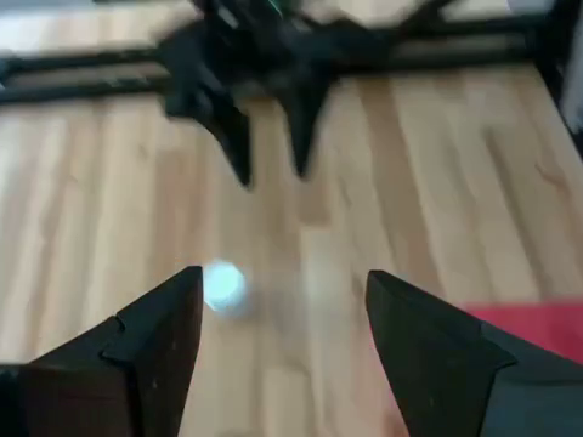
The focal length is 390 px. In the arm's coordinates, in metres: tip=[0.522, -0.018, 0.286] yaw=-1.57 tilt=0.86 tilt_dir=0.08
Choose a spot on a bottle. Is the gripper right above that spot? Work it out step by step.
Bottle: at (222, 288)
Spot straight below the gripper: (295, 394)
Offset right in the picture ~ -0.056 m
Offset up in the picture ~ 0.074 m
Picture right, in the arm's axes = (cos(yaw), sin(yaw)) = (cos(-1.57), sin(-1.57)) = (0.001, -1.000)
Picture up, in the arm's axes = (-sin(yaw), cos(yaw)) = (1.000, 0.001)
Move = offset right * picture right + offset up * picture up = -0.056 * (0.001, -1.000) + 0.074 * (1.000, 0.001) = (0.074, 0.056) m
Goal = tip + move = (0.522, -0.018) + (0.074, 0.056) = (0.596, 0.038) m
Distance to move = sqrt(0.074**2 + 0.056**2) = 0.093 m
Lined up (within 0.02 m)? 0.093 >= 0.02, so no
